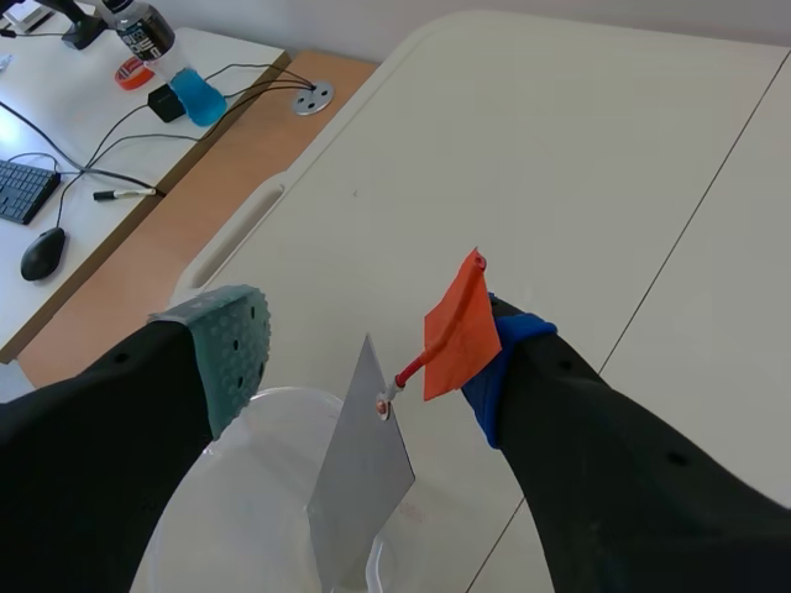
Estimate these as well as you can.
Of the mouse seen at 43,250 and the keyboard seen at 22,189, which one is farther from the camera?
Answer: My answer is the keyboard.
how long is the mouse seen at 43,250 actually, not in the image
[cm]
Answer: It measures roughly 9.0 cm.
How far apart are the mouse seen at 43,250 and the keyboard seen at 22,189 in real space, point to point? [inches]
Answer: approx 8.7 in
